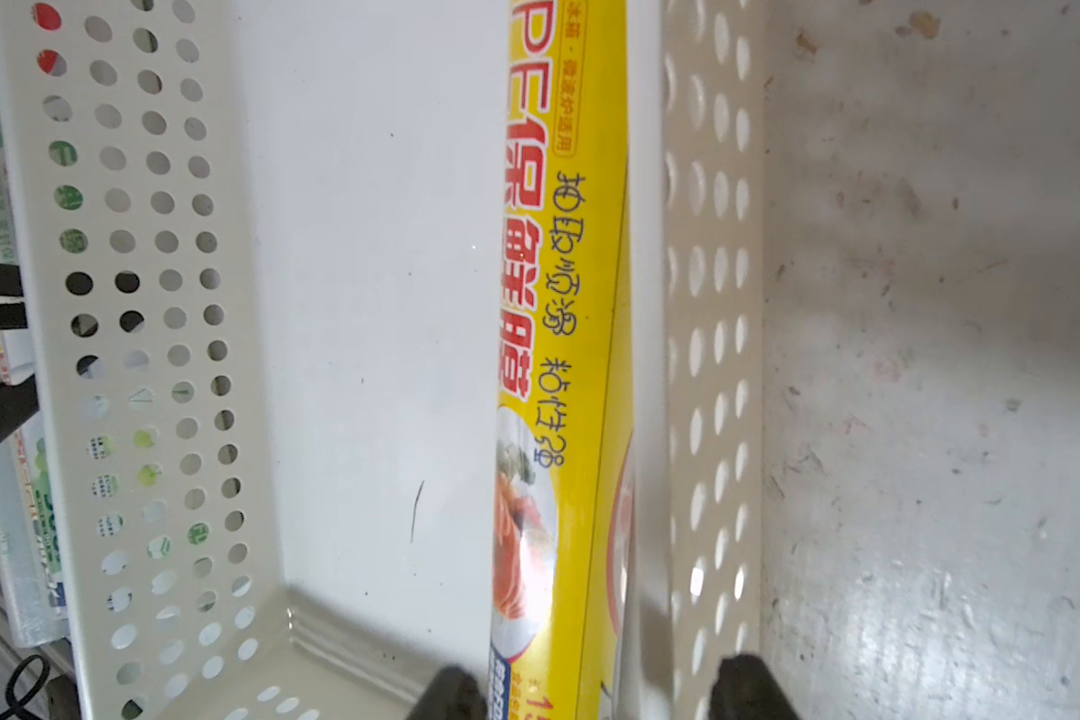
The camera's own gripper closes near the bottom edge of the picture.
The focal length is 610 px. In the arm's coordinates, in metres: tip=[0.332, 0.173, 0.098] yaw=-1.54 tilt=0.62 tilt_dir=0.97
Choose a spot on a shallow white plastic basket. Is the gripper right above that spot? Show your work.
Shallow white plastic basket: pixel (264, 305)
Where the gripper would land: (746, 516)
Offset right in the picture: about -0.216 m
Offset up in the picture: about 0.051 m
Picture right, in the arm's axes = (cos(yaw), sin(yaw)) = (cos(-1.54), sin(-1.54)) = (0.031, -1.000)
Picture up, in the arm's axes = (-sin(yaw), cos(yaw)) = (1.000, 0.031)
Move = offset right * picture right + offset up * picture up = -0.216 * (0.031, -1.000) + 0.051 * (1.000, 0.031) = (0.044, 0.218) m
Target = tip + move = (0.332, 0.173) + (0.044, 0.218) = (0.376, 0.391) m
Distance to move = sqrt(0.044^2 + 0.218^2) = 0.222 m
Lined up (within 0.02 m)? 0.222 >= 0.02, so no
